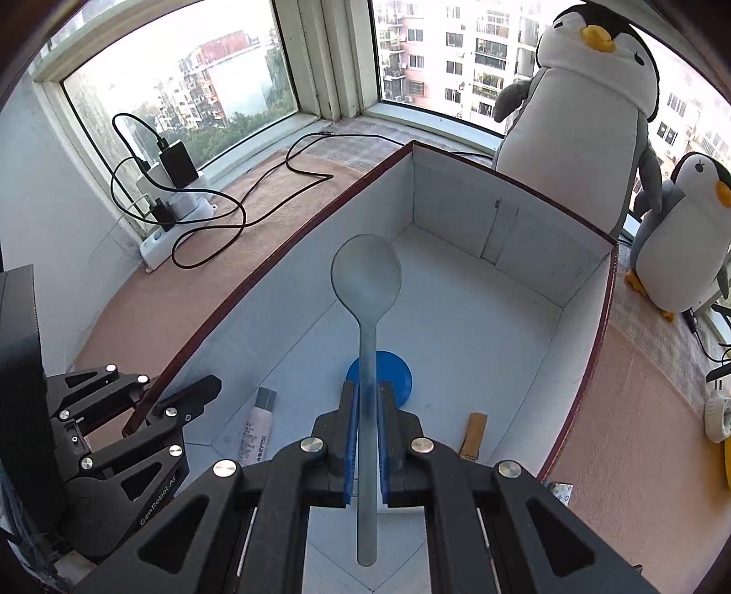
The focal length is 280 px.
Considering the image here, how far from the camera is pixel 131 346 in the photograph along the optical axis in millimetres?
261

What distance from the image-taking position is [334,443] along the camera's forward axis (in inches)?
3.12

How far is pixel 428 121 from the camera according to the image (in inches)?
15.53

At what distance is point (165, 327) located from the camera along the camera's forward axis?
26.6cm

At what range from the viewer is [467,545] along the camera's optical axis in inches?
1.59

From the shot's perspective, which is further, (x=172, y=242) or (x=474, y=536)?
(x=172, y=242)

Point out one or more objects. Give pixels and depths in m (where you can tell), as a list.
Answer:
- blue round case [394, 376]
- translucent grey spoon [366, 292]: 0.146 m

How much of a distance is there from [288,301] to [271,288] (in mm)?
26

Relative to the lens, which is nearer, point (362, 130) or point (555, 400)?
point (555, 400)

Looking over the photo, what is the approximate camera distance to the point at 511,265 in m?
0.243

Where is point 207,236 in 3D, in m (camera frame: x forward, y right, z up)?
(0.327, -0.217, 0.110)

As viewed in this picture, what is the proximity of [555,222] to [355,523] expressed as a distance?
0.274 metres

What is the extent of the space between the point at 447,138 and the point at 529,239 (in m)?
0.296

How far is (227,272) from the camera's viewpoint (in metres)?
0.292

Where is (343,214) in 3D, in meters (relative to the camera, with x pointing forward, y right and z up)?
(0.190, -0.017, 0.073)

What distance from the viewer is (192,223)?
0.323 meters

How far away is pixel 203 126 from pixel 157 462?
487mm

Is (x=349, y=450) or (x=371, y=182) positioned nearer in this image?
(x=349, y=450)
